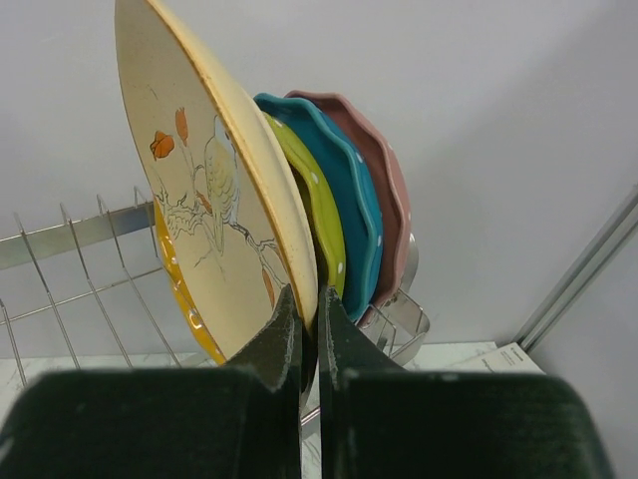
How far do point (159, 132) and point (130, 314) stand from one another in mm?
433

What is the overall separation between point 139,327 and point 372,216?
0.49 meters

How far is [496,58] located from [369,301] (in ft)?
1.05

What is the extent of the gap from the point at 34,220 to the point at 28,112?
0.13 m

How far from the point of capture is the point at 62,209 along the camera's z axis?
44.6 cm

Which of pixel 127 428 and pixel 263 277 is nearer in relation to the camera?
pixel 127 428

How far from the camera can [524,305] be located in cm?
72.5

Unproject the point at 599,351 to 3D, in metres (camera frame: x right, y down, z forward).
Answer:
(0.467, 0.184, 0.637)

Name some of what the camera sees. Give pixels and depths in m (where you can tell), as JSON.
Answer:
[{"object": "cream-yellow bird plate", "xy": [204, 190], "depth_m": 0.209}, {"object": "plain yellow plate", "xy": [184, 289]}]

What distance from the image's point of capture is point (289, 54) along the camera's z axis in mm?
384

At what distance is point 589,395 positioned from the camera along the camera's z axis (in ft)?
2.14

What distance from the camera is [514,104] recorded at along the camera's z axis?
1.495 ft

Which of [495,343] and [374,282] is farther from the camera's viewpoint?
[495,343]

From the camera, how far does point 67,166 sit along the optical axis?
416 millimetres

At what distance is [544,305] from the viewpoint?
0.72 metres

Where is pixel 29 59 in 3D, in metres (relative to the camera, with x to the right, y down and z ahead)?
(-0.261, -0.164, 0.349)

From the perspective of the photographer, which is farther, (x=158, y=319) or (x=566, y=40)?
(x=158, y=319)

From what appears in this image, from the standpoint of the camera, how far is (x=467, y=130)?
469mm
